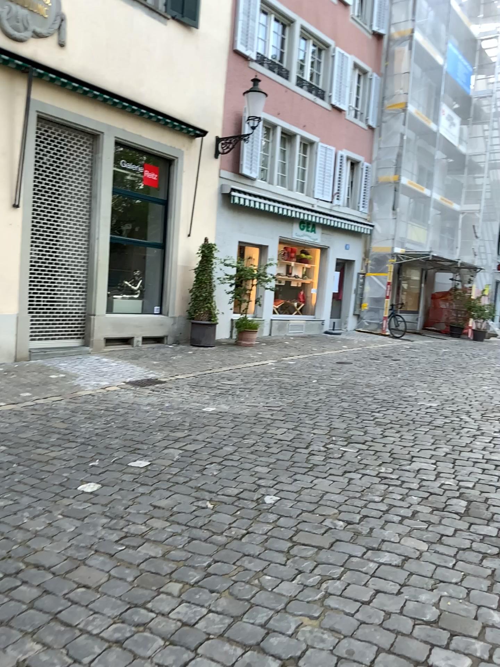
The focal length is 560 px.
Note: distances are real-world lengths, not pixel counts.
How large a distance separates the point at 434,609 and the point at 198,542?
47.7 inches

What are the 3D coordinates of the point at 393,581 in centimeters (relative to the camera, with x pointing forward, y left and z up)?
(253, -65, -114)

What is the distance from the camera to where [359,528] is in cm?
307

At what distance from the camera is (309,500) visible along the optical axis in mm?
3498

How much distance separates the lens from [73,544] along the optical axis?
2918mm

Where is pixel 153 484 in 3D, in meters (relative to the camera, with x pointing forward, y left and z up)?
(3.79, 0.66, -1.04)

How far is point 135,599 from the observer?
2.40 meters

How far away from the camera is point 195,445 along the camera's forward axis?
4715 mm

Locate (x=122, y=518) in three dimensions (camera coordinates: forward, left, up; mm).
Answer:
(3234, 749, -1088)

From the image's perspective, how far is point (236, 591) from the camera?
2447mm

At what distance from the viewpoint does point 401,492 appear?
3.63m

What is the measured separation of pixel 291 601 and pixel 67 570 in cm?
109

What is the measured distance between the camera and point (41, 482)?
385cm

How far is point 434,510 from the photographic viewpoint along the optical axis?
3.33 meters
